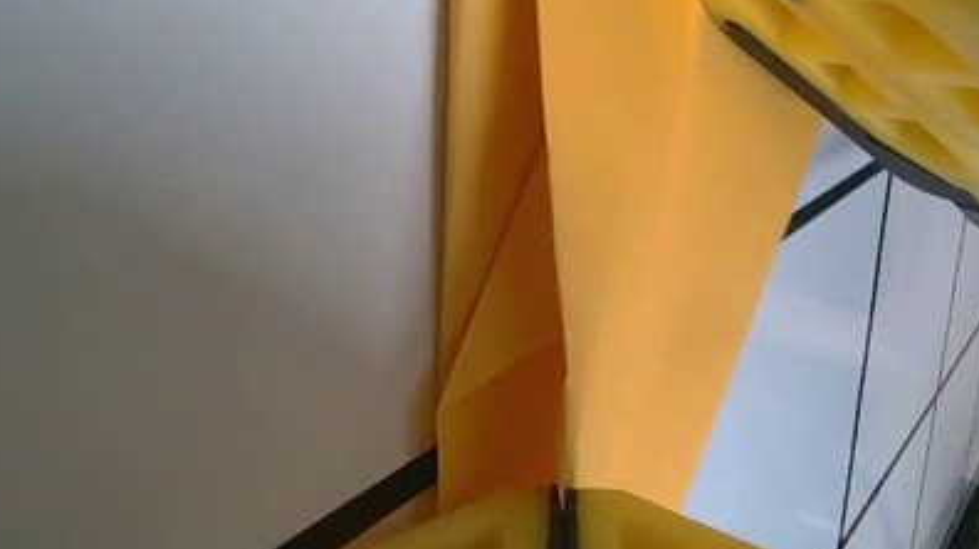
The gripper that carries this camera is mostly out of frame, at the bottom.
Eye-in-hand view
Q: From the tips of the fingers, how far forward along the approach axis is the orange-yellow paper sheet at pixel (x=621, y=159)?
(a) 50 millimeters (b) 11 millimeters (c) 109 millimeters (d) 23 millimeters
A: (d) 23 millimeters
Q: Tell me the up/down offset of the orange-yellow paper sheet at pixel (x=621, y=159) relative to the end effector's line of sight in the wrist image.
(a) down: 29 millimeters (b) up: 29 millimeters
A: (b) up: 29 millimeters
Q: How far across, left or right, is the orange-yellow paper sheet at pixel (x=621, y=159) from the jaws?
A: Right: 6 millimeters
